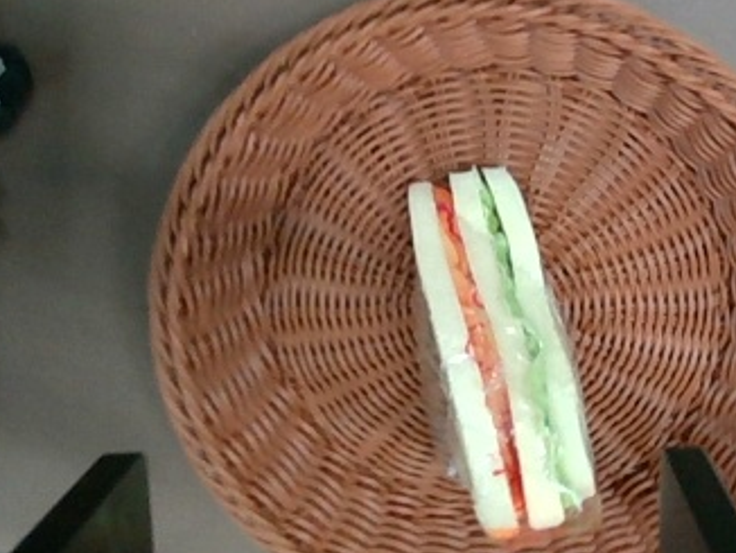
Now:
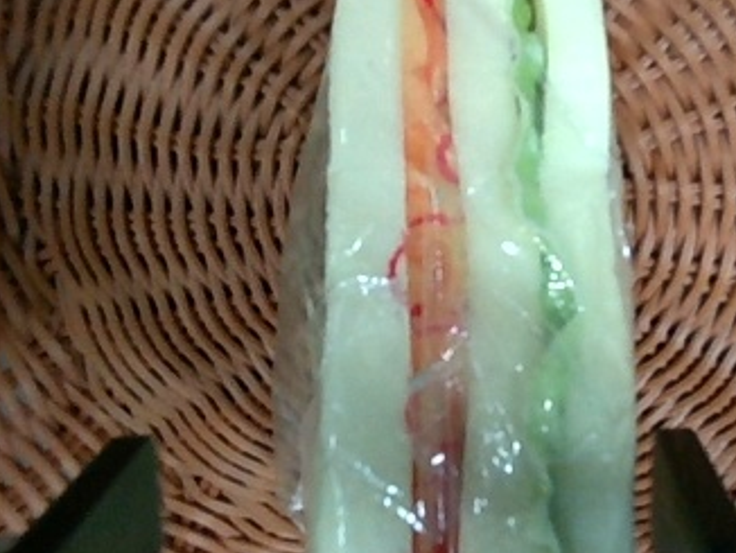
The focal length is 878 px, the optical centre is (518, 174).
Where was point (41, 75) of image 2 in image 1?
[275, 297]
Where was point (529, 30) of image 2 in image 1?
[498, 231]
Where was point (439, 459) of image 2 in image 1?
[501, 416]
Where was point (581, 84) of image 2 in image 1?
[525, 254]
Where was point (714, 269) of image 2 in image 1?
[625, 306]
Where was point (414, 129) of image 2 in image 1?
[460, 290]
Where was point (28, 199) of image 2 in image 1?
[281, 359]
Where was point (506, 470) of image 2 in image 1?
[527, 412]
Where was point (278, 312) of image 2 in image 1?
[416, 383]
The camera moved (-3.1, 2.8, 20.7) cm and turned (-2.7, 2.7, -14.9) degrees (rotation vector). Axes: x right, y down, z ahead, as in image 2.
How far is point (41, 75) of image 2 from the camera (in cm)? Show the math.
In image 1: (275, 297)
Lens distortion: small
Corrected for the turn = (275, 297) rotated by (2.7, -2.7, 14.9) degrees = (213, 184)
Shift in x = 213 - 41 = 172 px
Pixels from centre = 213 - 518 = -305 px
Depth = (focal length * move right - pixels from centre * move ahead) / shift = (878 * (-3.1) - (-305) * 20.7) / 172 = (-2721.8 - (-6313.5)) / 172 = 3591.7 / 172 = 20.9 cm
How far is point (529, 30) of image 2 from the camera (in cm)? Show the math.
In image 1: (498, 231)
Lens distortion: small
Corrected for the turn = (498, 231) rotated by (2.7, -2.7, 14.9) degrees = (448, 178)
Shift in y = 178 - 30 = 148 px
Pixels from centre = 178 - 174 = 4 px
Depth = (focal length * move down - pixels from centre * move ahead) / shift = (878 * 2.8 - 4 * 20.7) / 148 = (2458.4 - 82.8) / 148 = 2375.6 / 148 = 16.1 cm
